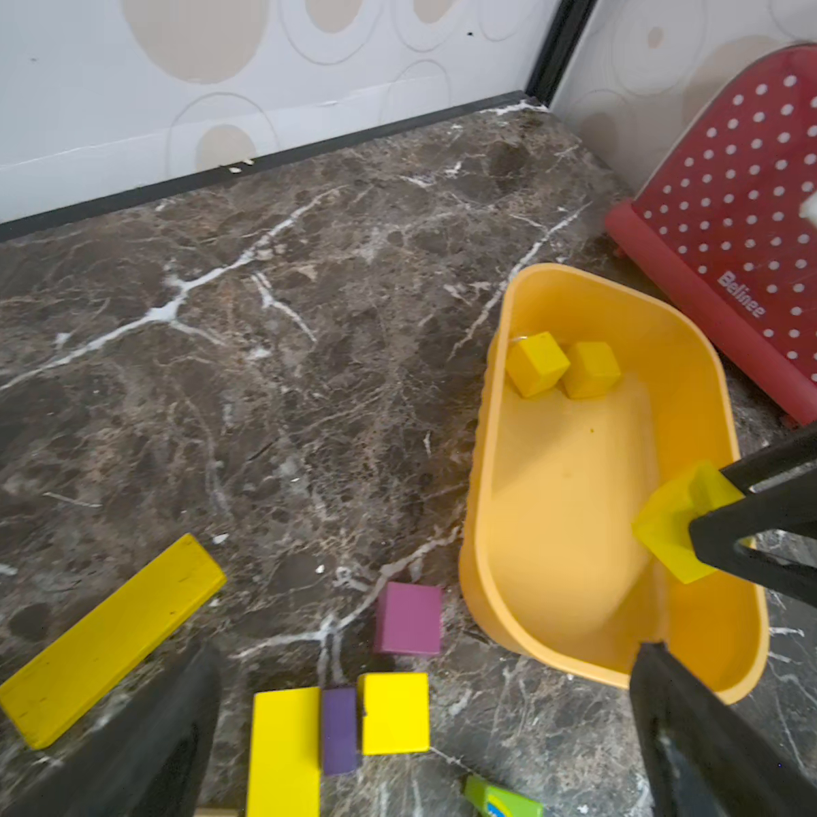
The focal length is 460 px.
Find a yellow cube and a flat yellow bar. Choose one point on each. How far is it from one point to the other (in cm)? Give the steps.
Yellow cube: at (395, 712), depth ~ 21.0 cm
Flat yellow bar: at (109, 638), depth ~ 20.7 cm
Difference across the image ~ 13.4 cm
Depth difference = 21.0 - 20.7 = 0.3 cm
Distance = sqrt(difference across the image**2 + depth difference**2) = sqrt(13.4**2 + 0.3**2) = 13.4 cm
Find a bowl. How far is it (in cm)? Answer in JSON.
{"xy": [484, 496], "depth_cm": 23.0}
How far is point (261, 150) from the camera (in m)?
0.424
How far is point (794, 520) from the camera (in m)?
0.145
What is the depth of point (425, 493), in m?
0.294
